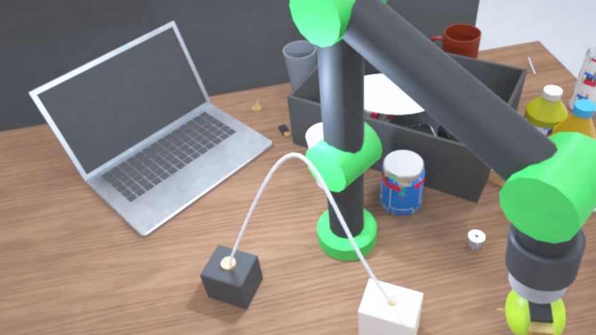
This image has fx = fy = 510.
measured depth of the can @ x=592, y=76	977 millimeters
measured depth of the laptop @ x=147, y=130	1079 millimeters
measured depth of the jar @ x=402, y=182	835 millimeters
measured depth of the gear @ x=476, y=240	820 millimeters
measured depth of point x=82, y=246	910 millimeters
